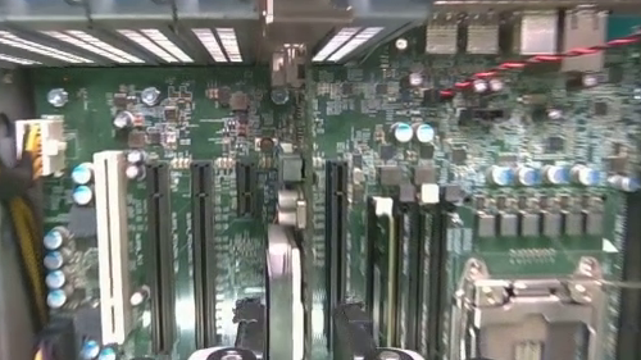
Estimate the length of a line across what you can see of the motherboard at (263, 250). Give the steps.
Physical size: about 27.4 cm
Edges: (47, 277), (628, 205)
Size in pixels = sqrt((628 - 47)^2 + (277 - 205)^2) = 585 px
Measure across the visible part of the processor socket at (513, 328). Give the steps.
Physical size: about 7.4 cm
Edges: (452, 326), (600, 331)
Size in pixels = sqrt((600 - 452)^2 + (331 - 326)^2) = 148 px
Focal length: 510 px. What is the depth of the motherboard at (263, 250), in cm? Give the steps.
Depth = focal length * physical size / size in pixels = 510 * 27.4 / 585 = 23.9 cm
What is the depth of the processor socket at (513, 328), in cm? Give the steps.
Depth = focal length * physical size / size in pixels = 510 * 7.4 / 148 = 25.5 cm
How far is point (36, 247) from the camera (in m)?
0.224
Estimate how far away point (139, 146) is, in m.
0.230
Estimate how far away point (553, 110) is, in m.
0.226
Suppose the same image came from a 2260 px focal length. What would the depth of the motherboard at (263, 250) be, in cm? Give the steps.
Depth = focal length * physical size / size in pixels = 2260 * 27.4 / 585 = 105.9 cm
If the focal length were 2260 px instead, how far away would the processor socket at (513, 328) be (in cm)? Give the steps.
Depth = focal length * physical size / size in pixels = 2260 * 7.4 / 148 = 113.0 cm
